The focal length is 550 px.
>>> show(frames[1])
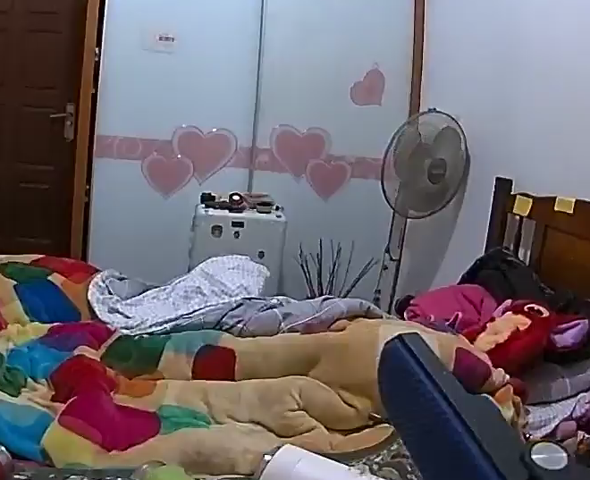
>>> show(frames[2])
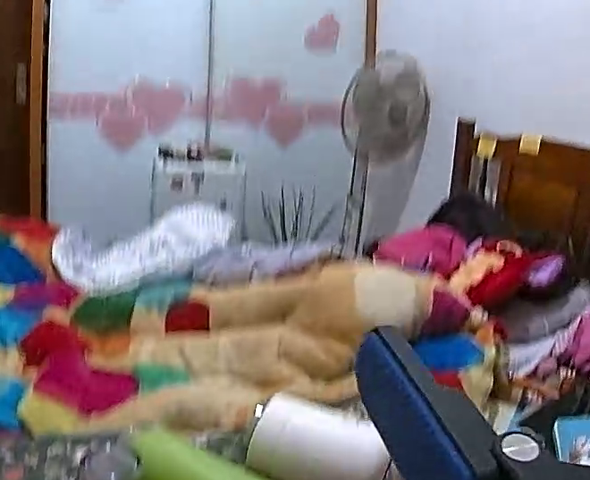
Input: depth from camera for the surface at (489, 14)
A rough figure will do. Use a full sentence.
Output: The surface at (489, 14) has a depth from the camera of 6 ft.
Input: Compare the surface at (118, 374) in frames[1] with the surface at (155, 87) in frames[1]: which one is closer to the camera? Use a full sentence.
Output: Checking the surface at (118, 374) in frames[1] against the surface at (155, 87) in frames[1], the one with less depth is the surface at (118, 374) in frames[1].
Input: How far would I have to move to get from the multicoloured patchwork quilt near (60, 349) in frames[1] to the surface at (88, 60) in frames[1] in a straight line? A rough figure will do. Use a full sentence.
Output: The multicoloured patchwork quilt near (60, 349) in frames[1] and the surface at (88, 60) in frames[1] are 5 ft apart.
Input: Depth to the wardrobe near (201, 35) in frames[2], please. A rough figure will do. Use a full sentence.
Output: From where the picture was taken, the wardrobe near (201, 35) in frames[2] is about 7 ft away.
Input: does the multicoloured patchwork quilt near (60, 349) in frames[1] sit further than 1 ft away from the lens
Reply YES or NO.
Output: YES
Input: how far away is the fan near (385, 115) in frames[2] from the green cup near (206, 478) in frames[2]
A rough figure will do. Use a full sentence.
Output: distance from the green cup near (206, 478) in frames[2] to the fan near (385, 115) in frames[2] is roughly 6 ft
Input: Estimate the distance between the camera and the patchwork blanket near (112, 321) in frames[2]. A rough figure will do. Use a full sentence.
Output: The patchwork blanket near (112, 321) in frames[2] appears at a camera distance of 3 ft.
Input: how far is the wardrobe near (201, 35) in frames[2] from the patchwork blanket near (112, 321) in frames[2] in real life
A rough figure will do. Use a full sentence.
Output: The patchwork blanket near (112, 321) in frames[2] and the wardrobe near (201, 35) in frames[2] are 5 ft apart.
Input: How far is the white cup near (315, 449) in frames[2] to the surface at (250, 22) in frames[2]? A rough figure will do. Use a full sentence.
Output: The estimated distance from the surface at (250, 22) in frames[2] to the white cup near (315, 449) in frames[2] is 7 ft.
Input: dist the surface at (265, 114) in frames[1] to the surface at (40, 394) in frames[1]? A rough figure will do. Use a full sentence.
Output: The 3D distance between the surface at (265, 114) in frames[1] and the surface at (40, 394) in frames[1] comes to 6 ft.
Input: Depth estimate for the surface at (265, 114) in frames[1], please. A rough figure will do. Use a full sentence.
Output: Along the camera's viewing axis, the surface at (265, 114) in frames[1] is 8 ft out.
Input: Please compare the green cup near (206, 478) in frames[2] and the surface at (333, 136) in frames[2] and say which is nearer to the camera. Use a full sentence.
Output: Looking at the green cup near (206, 478) in frames[2] and the surface at (333, 136) in frames[2], the camera sits closer to the green cup near (206, 478) in frames[2].
